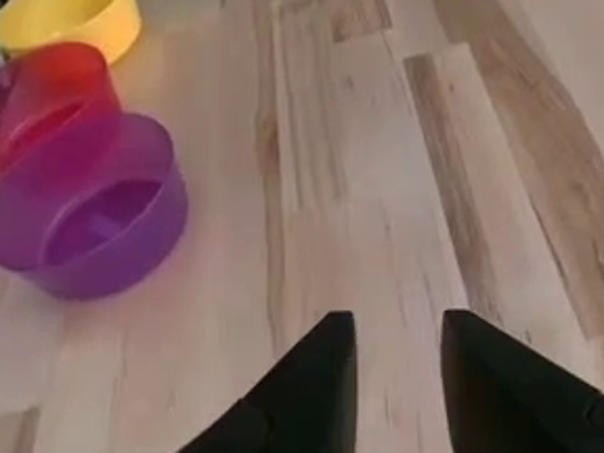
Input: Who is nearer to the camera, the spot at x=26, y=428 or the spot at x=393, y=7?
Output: The spot at x=26, y=428.
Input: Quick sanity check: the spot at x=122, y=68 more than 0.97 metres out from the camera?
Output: No.
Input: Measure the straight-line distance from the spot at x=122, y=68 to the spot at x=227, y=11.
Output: 0.098 metres.
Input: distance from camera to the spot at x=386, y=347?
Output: 0.321 metres.
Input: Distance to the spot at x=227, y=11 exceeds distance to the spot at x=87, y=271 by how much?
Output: 0.200 metres.
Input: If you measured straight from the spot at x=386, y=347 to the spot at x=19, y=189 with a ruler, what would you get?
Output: 0.253 metres.
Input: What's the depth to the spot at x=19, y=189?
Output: 0.431 metres.
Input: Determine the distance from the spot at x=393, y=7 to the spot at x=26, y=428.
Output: 0.369 metres.
